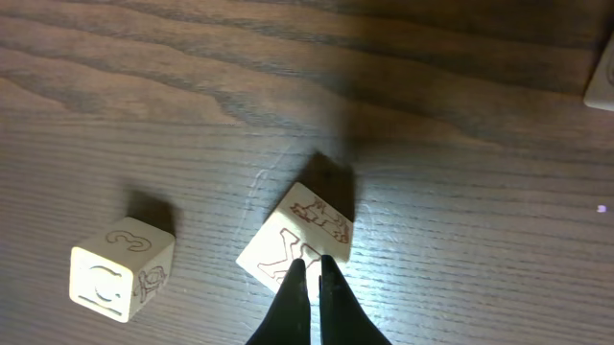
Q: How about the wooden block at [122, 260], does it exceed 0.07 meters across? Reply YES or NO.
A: NO
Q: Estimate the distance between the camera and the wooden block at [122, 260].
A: 0.128 meters, roughly.
